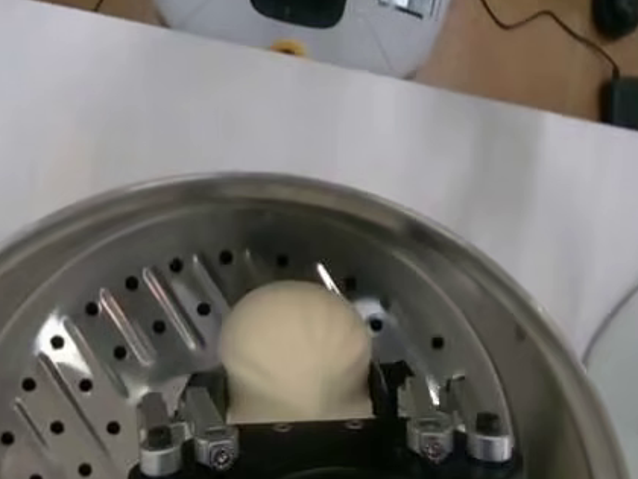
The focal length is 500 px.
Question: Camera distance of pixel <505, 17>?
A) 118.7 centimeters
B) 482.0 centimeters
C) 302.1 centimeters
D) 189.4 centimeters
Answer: A

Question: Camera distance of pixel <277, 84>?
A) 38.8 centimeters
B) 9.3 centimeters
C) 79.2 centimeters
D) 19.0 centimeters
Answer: A

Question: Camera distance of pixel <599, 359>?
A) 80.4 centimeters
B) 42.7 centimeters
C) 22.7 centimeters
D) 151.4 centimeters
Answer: B

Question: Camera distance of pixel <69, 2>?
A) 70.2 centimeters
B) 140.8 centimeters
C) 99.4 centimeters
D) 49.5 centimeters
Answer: C

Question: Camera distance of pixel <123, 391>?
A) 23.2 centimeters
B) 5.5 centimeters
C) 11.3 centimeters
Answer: A

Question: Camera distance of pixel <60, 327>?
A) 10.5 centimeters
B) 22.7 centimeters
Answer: B

